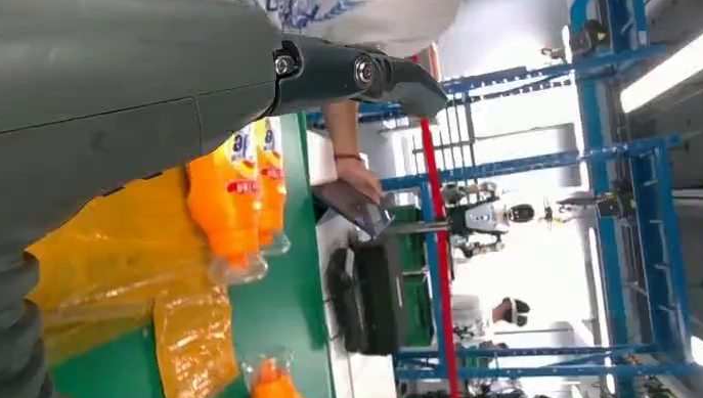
Q1. Does the point at (208, 175) or the point at (337, 151) sit farther from the camera?
A1. point at (337, 151)

Q2. Could you estimate how far the point at (347, 205) is from the camera (millimetres)? Just the number.
A2. 849

Q3. depth of the point at (48, 302)
Use millimetres. Just the number.
A3. 289

